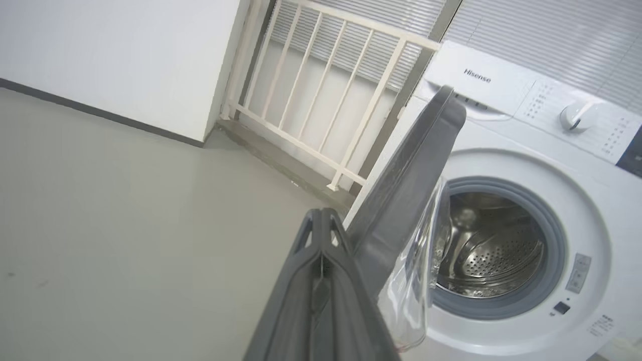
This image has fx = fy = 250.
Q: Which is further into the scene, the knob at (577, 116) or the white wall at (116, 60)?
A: white wall
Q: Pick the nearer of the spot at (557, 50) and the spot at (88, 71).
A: spot at (557, 50)
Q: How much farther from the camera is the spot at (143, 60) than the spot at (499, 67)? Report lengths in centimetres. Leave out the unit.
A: 84.6
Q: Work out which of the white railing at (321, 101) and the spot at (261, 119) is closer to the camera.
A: white railing at (321, 101)
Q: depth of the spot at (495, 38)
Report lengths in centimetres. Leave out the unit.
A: 105.3
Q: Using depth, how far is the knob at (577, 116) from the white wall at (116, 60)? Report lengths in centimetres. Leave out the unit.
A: 189.6
